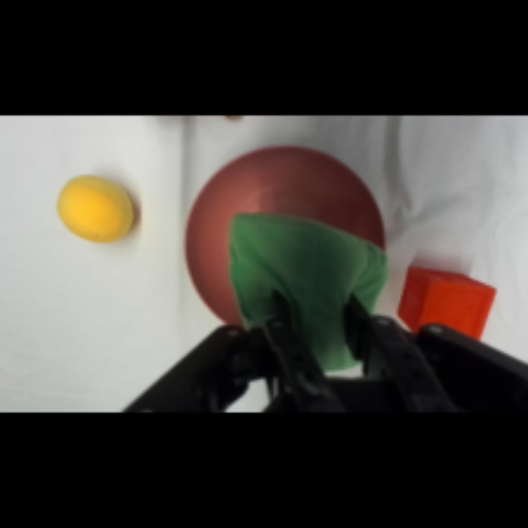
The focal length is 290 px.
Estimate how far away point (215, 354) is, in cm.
10.0
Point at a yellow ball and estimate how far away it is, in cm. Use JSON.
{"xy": [97, 208], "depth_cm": 26.9}
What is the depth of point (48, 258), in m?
0.346
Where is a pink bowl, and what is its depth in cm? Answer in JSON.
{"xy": [260, 194], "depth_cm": 29.3}
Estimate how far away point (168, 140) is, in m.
0.301
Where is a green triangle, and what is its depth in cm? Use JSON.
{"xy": [309, 281], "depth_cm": 14.6}
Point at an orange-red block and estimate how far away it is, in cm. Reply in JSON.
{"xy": [446, 300], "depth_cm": 25.2}
